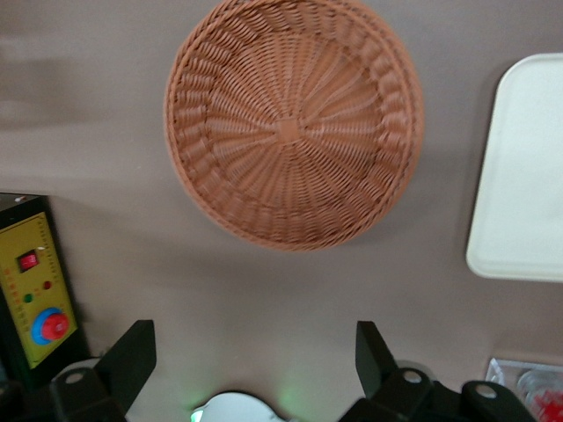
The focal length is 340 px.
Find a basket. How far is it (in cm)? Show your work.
Pixel: (294, 116)
Endpoints: (164, 125), (422, 125)
Apparent size = 422 − 164 = 258 px
Real size ≈ 28.8 cm
Depth = focal length × real size / apparent size = 340 × 28.8 / 258 = 38.0 cm
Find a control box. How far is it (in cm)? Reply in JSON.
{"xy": [41, 338], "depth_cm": 53.7}
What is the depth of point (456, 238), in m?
0.446
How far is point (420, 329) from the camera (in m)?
0.507
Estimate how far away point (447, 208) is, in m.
0.434
